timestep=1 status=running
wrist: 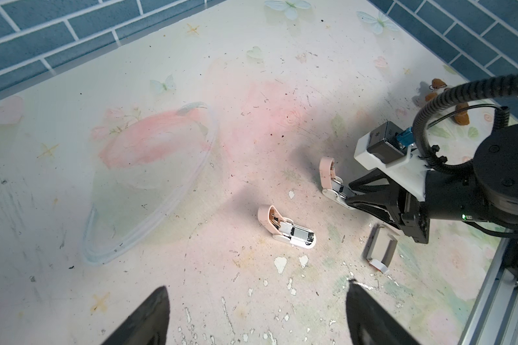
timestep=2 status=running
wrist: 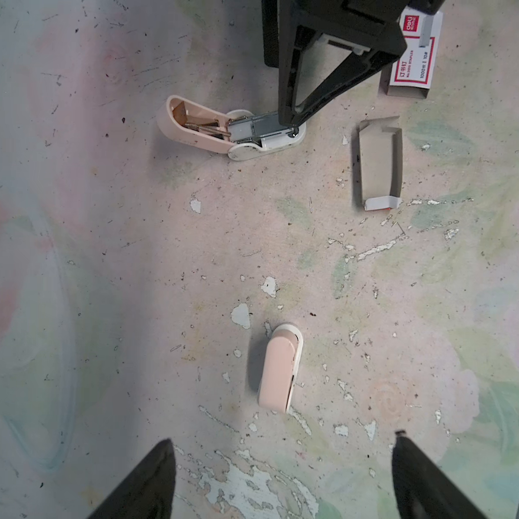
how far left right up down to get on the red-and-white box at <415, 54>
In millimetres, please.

right by 102 and up by 132

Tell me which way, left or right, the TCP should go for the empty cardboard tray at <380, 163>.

right

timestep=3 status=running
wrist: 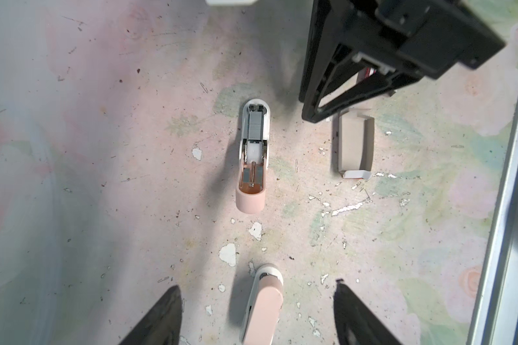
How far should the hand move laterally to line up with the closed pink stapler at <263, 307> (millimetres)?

right by 8

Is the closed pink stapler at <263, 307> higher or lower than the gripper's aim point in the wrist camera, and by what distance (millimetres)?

down by 92

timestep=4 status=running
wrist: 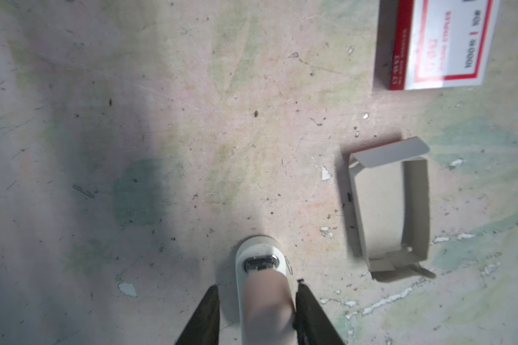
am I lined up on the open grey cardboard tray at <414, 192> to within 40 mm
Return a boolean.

False

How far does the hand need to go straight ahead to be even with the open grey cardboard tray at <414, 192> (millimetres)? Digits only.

30

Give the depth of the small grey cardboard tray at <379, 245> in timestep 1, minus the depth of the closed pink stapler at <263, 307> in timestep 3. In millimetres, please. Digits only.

163

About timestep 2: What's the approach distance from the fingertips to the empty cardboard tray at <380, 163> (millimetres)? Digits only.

189

